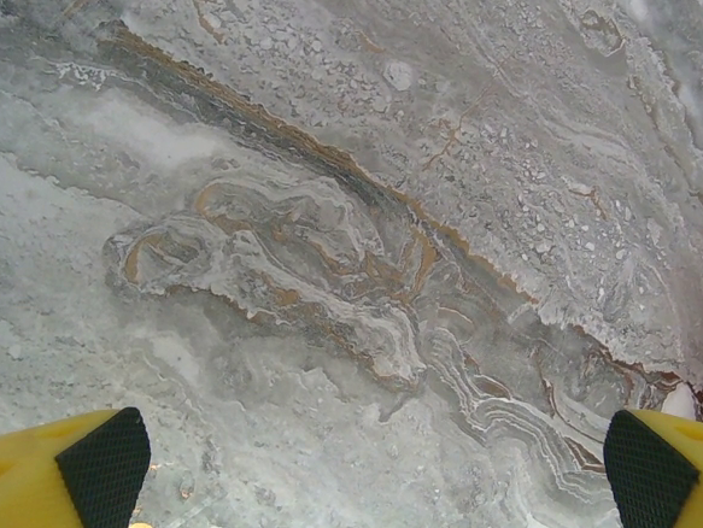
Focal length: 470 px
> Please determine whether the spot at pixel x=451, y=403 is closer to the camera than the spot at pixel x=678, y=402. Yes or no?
yes
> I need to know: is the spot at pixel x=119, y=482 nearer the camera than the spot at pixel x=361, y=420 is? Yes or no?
yes
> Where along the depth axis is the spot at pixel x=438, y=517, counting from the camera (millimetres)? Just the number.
162
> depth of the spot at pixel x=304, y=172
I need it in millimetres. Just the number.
151
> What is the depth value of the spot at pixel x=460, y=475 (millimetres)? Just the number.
165
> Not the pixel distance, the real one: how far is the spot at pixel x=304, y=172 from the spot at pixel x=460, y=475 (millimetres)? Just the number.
117
